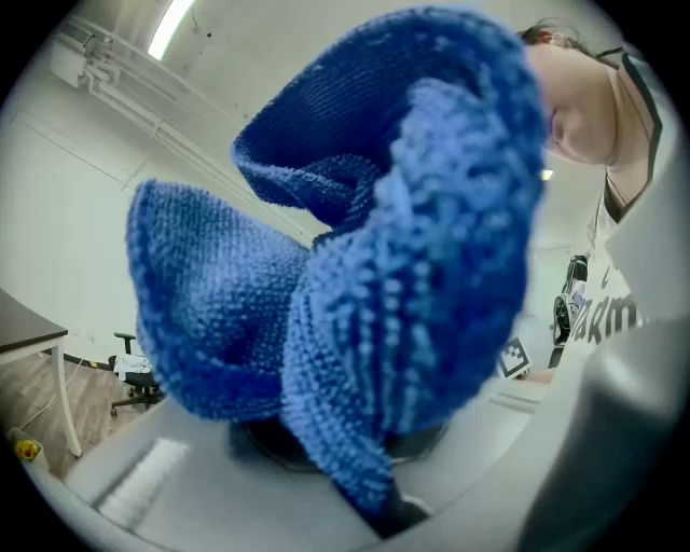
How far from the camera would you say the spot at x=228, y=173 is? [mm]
From the viewpoint of this photo, the spot at x=228, y=173 is 1717 millimeters away.
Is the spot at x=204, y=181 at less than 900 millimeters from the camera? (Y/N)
N
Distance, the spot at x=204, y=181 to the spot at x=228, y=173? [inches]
In the real scene, the spot at x=204, y=181 and the spot at x=228, y=173 are separated by 24.2 inches, point to point.
